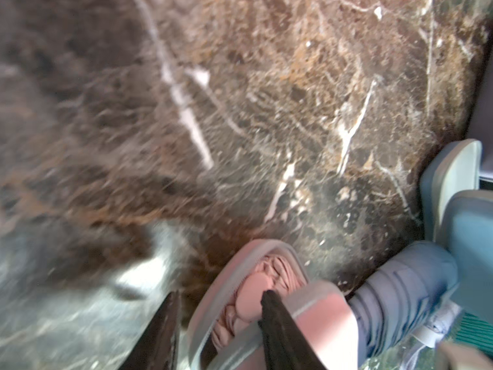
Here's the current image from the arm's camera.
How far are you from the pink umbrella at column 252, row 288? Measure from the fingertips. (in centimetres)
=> 2.6 centimetres.
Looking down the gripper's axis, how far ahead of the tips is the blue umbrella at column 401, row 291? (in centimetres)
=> 7.2 centimetres.
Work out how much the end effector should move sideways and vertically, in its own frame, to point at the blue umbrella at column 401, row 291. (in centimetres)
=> Right by 16.9 centimetres / down by 9.1 centimetres.
